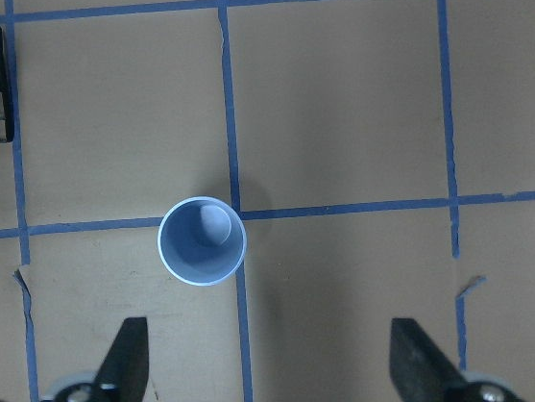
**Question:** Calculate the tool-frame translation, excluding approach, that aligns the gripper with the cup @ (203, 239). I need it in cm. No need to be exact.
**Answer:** left 5 centimeters, then down 6 centimeters

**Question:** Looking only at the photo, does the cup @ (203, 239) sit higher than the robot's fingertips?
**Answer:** yes

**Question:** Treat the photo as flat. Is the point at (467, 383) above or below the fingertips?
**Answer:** below

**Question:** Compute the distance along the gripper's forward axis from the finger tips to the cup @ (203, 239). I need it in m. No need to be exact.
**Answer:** 0.33 meters

